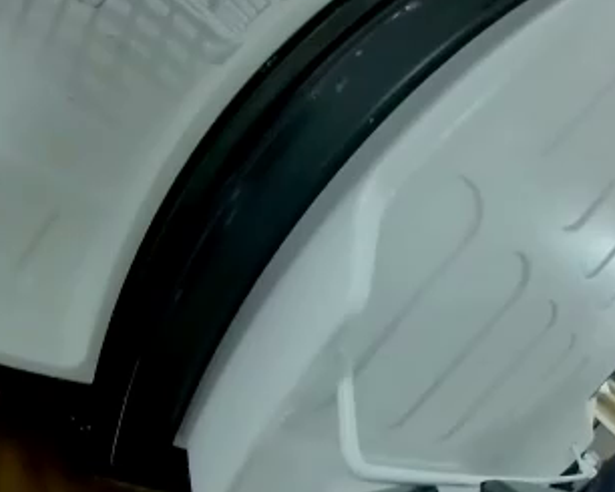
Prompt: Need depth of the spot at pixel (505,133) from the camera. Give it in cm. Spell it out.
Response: Eleven centimetres

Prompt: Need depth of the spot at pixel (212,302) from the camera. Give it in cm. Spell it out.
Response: Twelve centimetres

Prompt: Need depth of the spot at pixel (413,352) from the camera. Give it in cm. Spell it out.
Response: Fifteen centimetres

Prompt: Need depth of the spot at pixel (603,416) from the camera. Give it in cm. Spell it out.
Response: One hundred twenty-six centimetres

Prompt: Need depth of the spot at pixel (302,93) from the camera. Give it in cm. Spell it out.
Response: Ten centimetres

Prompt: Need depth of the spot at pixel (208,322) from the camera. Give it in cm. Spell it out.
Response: Thirteen centimetres

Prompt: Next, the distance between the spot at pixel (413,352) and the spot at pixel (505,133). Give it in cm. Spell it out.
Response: Twelve centimetres

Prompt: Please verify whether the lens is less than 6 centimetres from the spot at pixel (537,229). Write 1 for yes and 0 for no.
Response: 0

